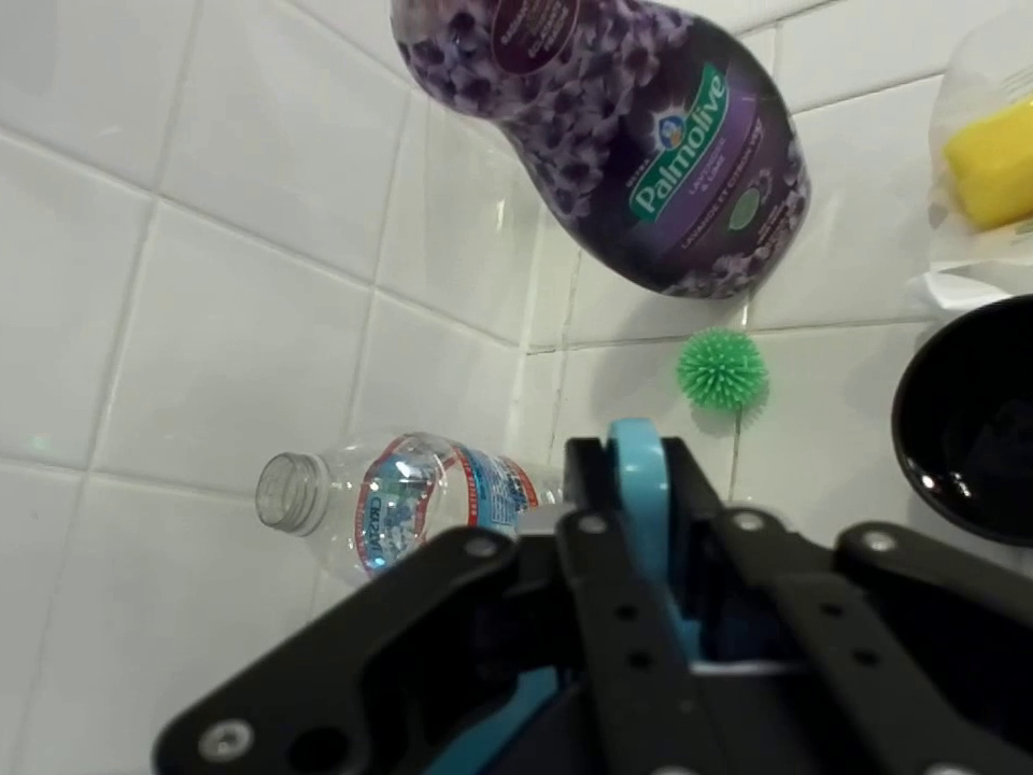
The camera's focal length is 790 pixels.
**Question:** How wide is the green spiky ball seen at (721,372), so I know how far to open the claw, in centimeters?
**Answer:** 4cm.

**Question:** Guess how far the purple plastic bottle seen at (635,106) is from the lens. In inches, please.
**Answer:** 11in.

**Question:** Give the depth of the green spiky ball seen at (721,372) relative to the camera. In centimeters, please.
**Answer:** 35cm.

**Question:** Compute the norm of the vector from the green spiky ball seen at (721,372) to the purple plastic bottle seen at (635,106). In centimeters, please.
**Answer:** 13cm.

